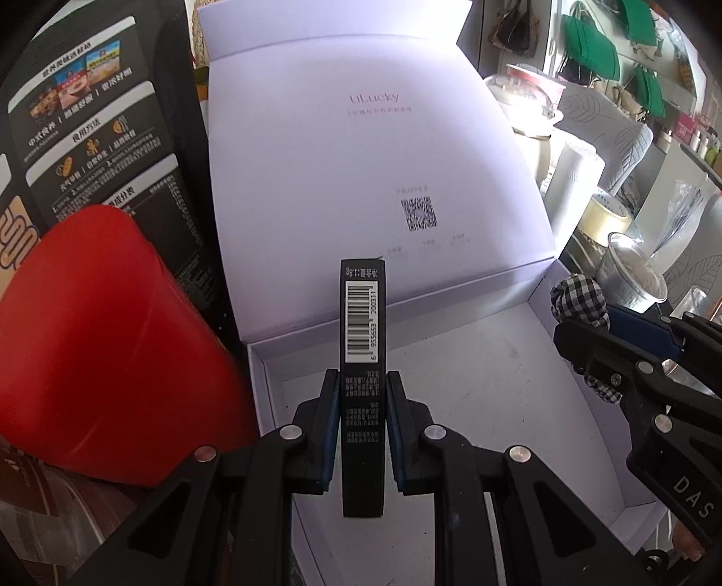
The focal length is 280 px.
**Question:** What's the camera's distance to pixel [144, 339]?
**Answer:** 6.3 centimeters

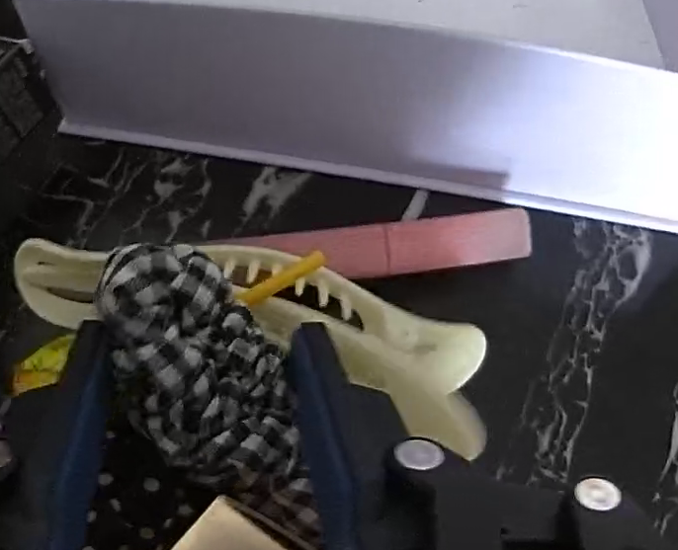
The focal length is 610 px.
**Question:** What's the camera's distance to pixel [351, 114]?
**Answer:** 15.8 centimeters

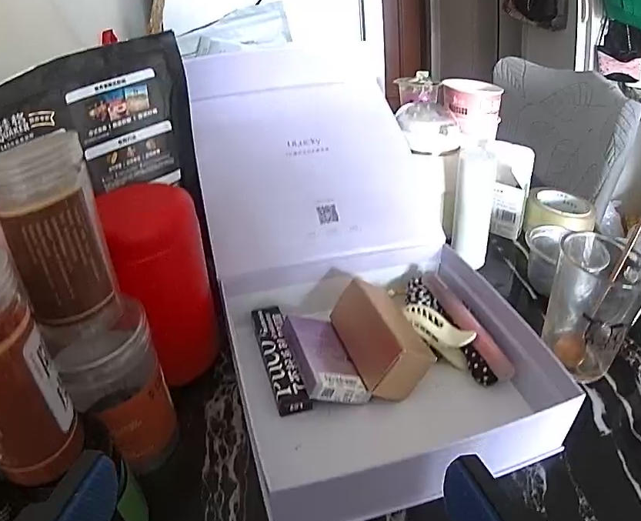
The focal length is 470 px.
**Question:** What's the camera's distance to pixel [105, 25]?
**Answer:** 77.1 centimeters

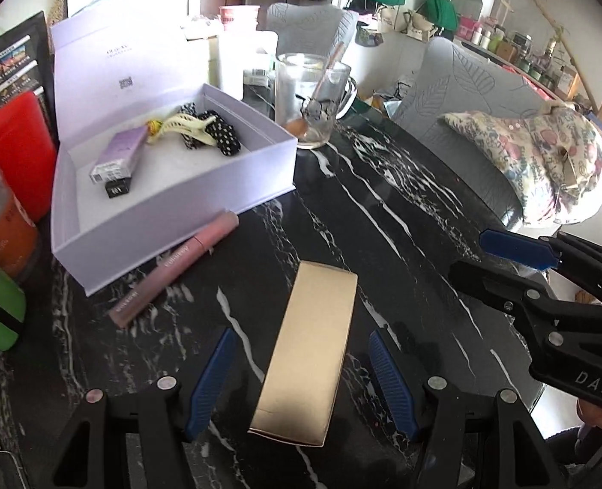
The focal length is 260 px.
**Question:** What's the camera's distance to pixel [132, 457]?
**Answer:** 9.9 centimeters

